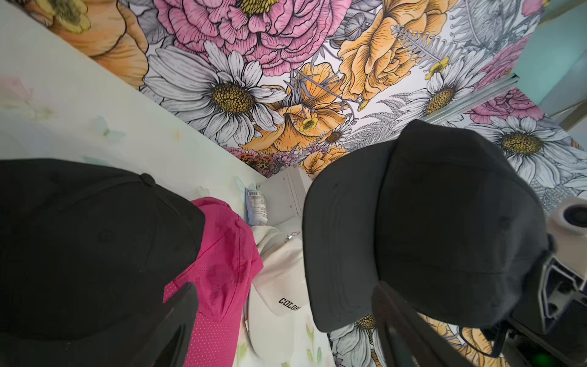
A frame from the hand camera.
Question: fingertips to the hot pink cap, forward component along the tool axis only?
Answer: around 175mm

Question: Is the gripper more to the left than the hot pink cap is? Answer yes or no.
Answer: no

